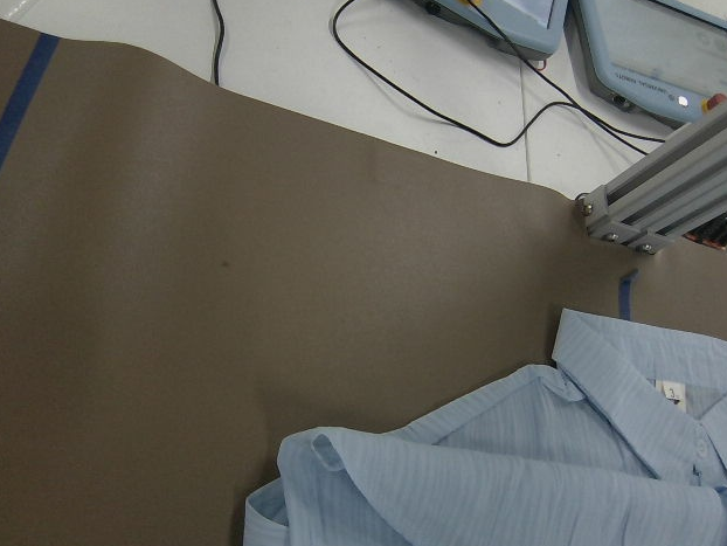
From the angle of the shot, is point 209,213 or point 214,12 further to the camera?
point 214,12

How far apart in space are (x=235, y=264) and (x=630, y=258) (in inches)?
11.57

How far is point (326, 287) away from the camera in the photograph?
1.015 feet

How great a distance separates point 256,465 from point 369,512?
0.200 ft

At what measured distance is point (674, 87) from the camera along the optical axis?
683mm

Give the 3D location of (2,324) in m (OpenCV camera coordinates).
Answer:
(-0.161, 0.023, 0.242)

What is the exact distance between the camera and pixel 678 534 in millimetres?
325

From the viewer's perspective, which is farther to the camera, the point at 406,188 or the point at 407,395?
the point at 406,188

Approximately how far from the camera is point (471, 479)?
0.957 feet

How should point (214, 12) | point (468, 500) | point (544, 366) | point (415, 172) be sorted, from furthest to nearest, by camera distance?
point (214, 12), point (415, 172), point (544, 366), point (468, 500)

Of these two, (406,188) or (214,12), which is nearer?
(406,188)

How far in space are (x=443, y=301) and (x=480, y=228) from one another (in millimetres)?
66

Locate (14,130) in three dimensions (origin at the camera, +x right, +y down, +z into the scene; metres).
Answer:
(-0.179, -0.073, 0.279)

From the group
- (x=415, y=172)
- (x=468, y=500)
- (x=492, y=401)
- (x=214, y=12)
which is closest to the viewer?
(x=468, y=500)

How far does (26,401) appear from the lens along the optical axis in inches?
9.20

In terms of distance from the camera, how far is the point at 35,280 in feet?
0.835

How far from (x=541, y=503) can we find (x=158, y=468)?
20.4 cm

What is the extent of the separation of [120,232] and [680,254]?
16.08 inches

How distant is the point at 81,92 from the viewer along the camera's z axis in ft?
0.986

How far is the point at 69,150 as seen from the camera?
11.25 inches

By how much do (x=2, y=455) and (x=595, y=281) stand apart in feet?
1.186

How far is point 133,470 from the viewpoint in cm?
23.9

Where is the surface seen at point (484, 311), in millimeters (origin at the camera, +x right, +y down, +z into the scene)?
(76, 24, 343)
